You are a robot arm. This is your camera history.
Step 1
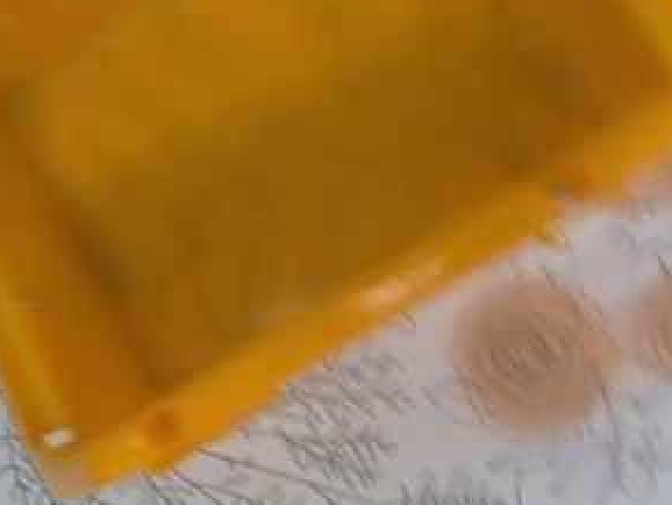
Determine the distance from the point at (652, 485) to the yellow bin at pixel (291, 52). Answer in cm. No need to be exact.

Straight-line distance, the point at (652, 485) to the yellow bin at pixel (291, 52): 15 cm.

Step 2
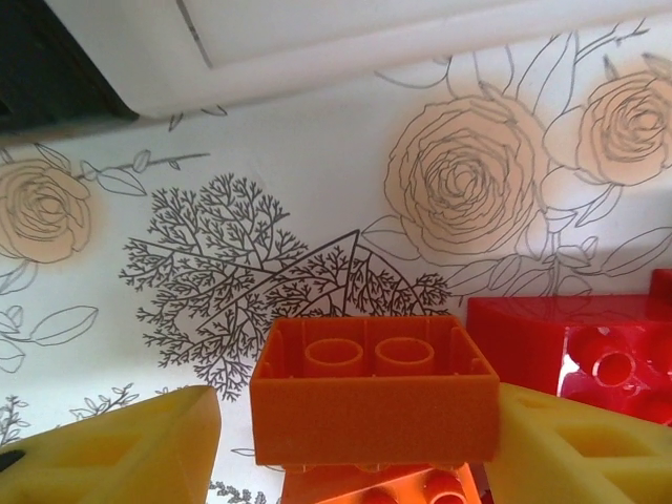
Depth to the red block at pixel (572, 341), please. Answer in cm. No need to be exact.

From the viewpoint of this photo, the red block at pixel (572, 341) is 9 cm away.

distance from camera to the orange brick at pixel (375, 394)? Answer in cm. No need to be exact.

The camera is separated from the orange brick at pixel (375, 394) by 8 cm.

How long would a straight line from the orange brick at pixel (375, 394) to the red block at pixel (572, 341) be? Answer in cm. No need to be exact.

Taking depth into account, the orange brick at pixel (375, 394) and the red block at pixel (572, 341) are 5 cm apart.

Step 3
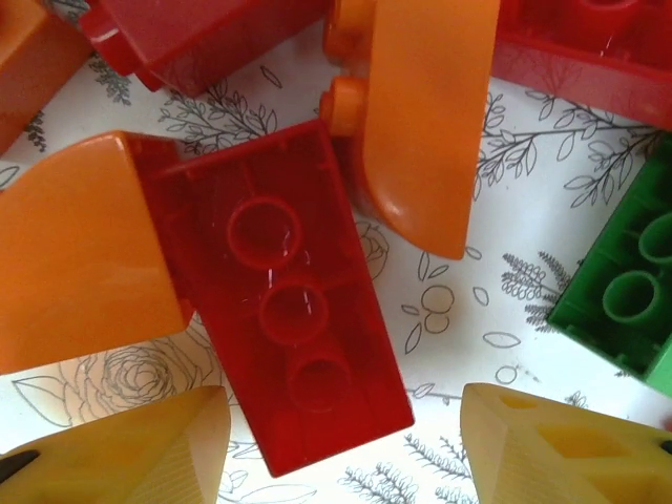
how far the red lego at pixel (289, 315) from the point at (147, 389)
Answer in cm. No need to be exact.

The red lego at pixel (289, 315) and the point at (147, 389) are 5 cm apart.

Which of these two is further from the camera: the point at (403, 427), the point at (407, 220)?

Of the point at (403, 427) and the point at (407, 220), the one farther from the camera is the point at (403, 427).

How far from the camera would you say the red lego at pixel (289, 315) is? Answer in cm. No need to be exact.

Along the camera's viewing axis, the red lego at pixel (289, 315) is 8 cm out.

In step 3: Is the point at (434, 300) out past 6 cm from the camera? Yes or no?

Yes.

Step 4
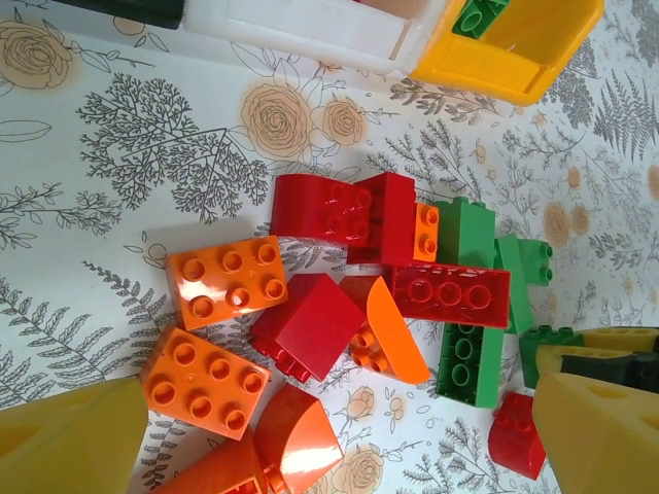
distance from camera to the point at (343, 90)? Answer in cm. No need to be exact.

The camera is separated from the point at (343, 90) by 23 cm.

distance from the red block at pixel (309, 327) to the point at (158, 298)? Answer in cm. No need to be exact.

As the crow flies, the red block at pixel (309, 327) to the point at (158, 298) is 7 cm.

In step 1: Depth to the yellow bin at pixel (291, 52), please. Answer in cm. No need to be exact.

In camera coordinates, the yellow bin at pixel (291, 52) has a depth of 25 cm.

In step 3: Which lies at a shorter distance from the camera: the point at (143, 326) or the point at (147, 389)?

Measured from the camera, the closer of the point at (143, 326) and the point at (147, 389) is the point at (143, 326).

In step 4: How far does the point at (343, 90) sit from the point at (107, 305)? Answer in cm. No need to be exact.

The point at (107, 305) and the point at (343, 90) sit about 17 cm from each other.

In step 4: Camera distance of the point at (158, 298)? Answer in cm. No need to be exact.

The point at (158, 298) is at a depth of 17 cm.

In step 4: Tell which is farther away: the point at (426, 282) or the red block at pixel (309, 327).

Of the point at (426, 282) and the red block at pixel (309, 327), the more distant from the viewpoint is the point at (426, 282).

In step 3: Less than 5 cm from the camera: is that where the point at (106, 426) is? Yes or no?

No.

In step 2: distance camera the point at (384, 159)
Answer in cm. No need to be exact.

The range from the camera to the point at (384, 159) is 10 cm.

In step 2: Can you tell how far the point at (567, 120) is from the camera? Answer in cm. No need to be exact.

From the lens, the point at (567, 120) is about 10 cm away.

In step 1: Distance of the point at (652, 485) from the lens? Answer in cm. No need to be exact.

The point at (652, 485) is at a depth of 23 cm.

